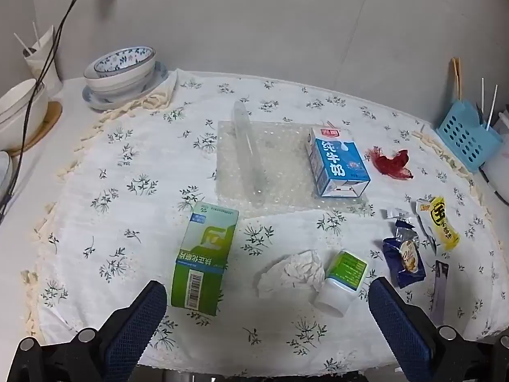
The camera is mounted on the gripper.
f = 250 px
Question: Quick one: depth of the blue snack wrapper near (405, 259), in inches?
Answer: Roughly 11.2 in

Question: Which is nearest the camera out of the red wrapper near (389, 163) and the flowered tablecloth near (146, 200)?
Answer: The flowered tablecloth

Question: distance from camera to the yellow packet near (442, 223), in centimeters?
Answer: Roughly 35.6 cm

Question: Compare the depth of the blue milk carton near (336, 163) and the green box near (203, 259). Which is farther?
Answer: The blue milk carton

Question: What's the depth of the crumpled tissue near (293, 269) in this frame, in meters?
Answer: Roughly 0.274 m

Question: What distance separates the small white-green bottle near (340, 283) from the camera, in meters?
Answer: Roughly 0.245 m

